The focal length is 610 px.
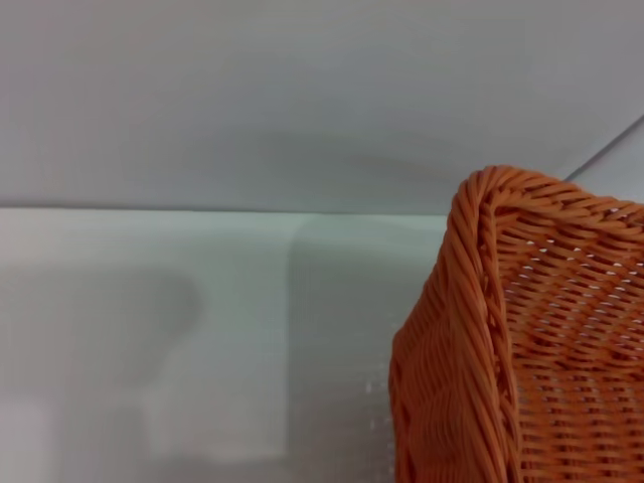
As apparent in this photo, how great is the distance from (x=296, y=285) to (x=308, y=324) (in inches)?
0.82

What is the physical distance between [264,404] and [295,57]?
145 mm

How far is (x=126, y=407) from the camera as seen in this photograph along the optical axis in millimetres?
246

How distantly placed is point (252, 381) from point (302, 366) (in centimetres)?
2.6

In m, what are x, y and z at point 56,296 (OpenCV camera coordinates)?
(-0.107, 0.022, 0.257)

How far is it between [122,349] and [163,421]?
3.4cm

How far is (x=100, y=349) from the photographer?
0.828ft

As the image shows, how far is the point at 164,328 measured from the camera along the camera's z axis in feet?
0.88

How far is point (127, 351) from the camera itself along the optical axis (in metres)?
0.26

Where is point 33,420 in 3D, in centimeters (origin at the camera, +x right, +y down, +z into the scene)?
(-10.6, 6.6, 23.3)

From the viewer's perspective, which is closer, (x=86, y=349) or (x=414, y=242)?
(x=86, y=349)

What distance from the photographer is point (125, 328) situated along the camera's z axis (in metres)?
0.26

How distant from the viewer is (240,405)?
26.3 cm

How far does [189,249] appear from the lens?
29.0cm

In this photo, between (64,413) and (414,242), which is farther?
(414,242)

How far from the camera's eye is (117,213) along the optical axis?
0.939 ft

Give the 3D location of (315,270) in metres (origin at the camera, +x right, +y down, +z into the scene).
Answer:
(0.000, 0.013, 0.312)

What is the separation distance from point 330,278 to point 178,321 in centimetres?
8.2

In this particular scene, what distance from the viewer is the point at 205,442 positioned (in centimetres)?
25.0
